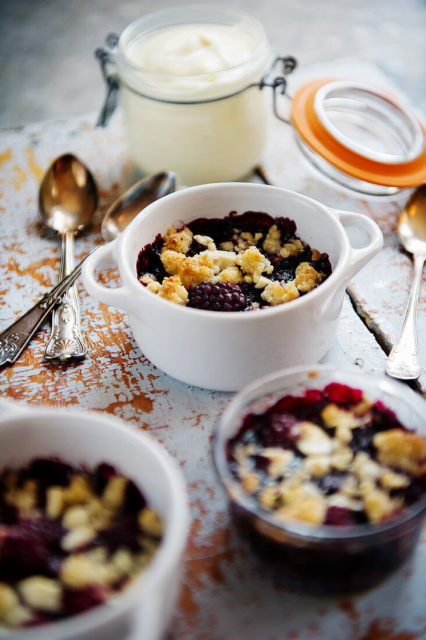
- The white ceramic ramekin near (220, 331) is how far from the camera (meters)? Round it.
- Estimated at 0.37 meters.
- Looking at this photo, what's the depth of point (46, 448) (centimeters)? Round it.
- Its depth is about 34 centimeters.
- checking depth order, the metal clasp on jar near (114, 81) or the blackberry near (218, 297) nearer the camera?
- It looks like the blackberry is nearer.
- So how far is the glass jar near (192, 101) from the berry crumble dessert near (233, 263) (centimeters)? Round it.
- Estimated: 10 centimeters.
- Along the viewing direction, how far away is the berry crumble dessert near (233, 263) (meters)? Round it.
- Roughly 0.42 meters from the viewpoint.
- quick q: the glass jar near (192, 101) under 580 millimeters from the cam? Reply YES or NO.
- YES
